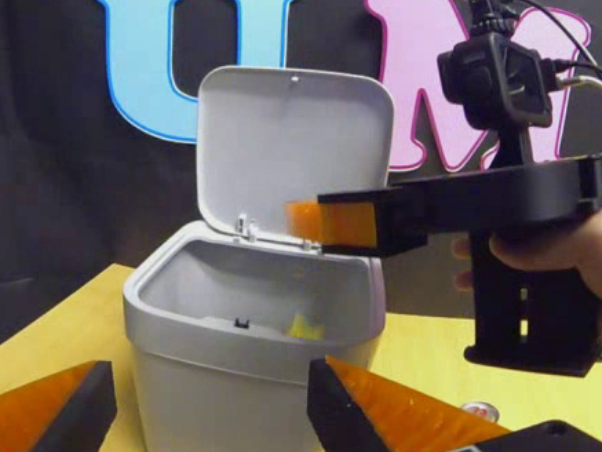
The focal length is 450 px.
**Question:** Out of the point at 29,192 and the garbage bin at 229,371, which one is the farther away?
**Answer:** point at 29,192

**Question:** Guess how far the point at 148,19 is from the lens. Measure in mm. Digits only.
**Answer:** 556

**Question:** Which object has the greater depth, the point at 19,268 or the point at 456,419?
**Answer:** point at 19,268

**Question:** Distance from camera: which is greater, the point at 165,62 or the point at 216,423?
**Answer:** point at 165,62

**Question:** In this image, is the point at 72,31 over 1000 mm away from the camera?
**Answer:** nope

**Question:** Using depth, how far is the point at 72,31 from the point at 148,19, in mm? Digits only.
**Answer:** 143

